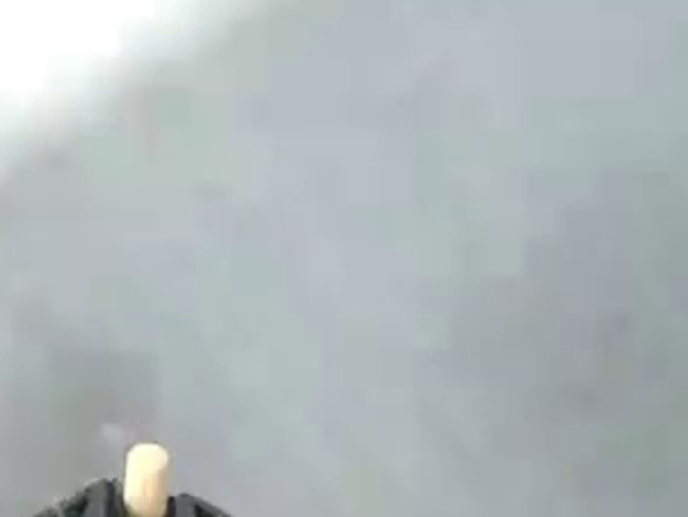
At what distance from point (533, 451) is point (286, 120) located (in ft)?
0.523

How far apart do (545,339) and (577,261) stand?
28 mm

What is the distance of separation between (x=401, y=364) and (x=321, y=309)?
0.119 ft

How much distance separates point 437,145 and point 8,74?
20.3 cm

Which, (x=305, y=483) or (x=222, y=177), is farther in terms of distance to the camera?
(x=222, y=177)

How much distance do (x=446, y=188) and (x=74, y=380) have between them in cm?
15.5

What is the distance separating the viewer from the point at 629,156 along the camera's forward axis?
1.203 ft

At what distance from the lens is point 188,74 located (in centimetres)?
43.3

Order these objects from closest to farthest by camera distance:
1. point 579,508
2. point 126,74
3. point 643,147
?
point 579,508, point 643,147, point 126,74

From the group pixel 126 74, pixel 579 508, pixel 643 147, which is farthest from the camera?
pixel 126 74

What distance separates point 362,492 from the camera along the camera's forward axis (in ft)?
1.117

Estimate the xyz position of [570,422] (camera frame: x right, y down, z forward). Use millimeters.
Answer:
(69, 51, 335)

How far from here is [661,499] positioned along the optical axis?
319 millimetres

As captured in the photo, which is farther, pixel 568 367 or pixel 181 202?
pixel 181 202

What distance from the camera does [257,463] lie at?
35.4 cm

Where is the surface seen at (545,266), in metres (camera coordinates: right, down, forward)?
(0.065, 0.003, 0.358)

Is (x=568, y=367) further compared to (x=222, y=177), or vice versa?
(x=222, y=177)

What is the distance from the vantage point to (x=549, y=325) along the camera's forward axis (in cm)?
34.9

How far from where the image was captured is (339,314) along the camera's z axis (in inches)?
14.54

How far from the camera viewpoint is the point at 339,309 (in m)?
0.370

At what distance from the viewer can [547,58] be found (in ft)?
1.282

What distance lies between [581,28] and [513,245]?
85 mm

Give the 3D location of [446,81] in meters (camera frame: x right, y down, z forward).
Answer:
(0.037, -0.064, 0.398)
